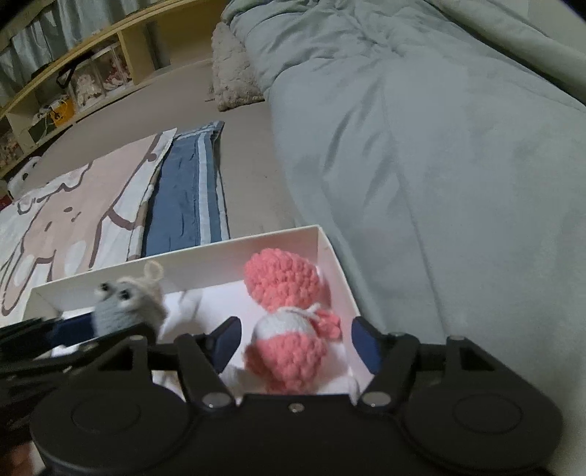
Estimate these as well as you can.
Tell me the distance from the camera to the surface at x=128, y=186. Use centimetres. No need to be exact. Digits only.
33

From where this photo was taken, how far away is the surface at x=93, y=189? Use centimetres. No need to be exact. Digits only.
36

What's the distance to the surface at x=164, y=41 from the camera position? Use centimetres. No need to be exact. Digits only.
80

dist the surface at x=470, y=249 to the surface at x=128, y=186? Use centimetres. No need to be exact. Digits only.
41

